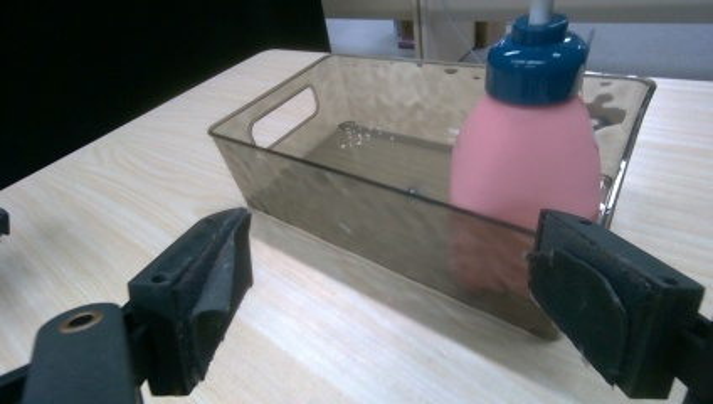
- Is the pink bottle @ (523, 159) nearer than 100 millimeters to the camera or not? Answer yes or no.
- No.
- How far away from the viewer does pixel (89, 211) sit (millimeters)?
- 366 millimeters.
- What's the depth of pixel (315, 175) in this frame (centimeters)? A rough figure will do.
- 22 centimeters.
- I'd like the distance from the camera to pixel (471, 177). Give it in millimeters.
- 165 millimeters.
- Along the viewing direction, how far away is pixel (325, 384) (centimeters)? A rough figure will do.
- 20 centimeters.
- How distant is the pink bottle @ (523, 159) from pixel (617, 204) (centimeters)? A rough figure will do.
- 15 centimeters.
